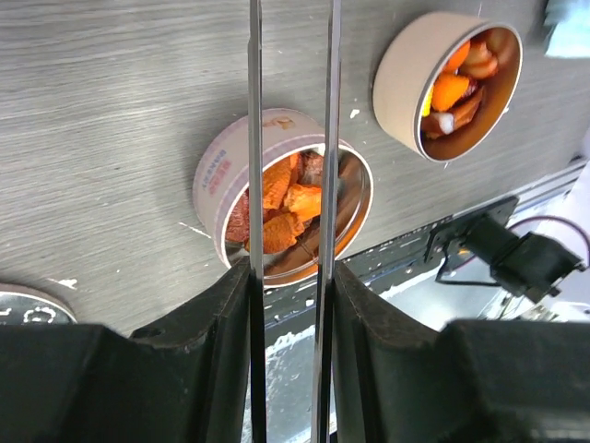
The surface at (x=246, y=140) and the surface at (x=216, y=414) sit about 20.7 cm from each other.
The distance separating the surface at (x=19, y=164) and the surface at (x=419, y=220) is roughly 44.2 cm.
From the surface at (x=441, y=109) to the surface at (x=408, y=336) it is 30.7 cm.
